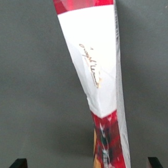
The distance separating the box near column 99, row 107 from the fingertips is 50 mm.
